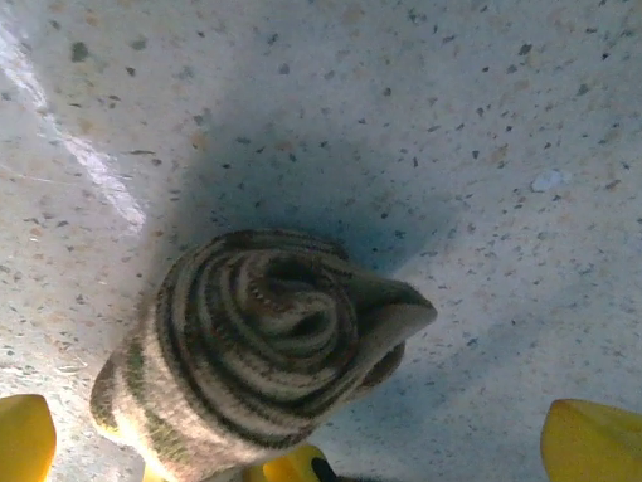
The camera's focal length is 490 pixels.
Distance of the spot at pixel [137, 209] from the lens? 0.12 meters
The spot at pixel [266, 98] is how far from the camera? 0.11 meters
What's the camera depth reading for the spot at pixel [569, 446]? 0.09 meters
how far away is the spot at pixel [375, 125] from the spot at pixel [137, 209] 0.06 meters
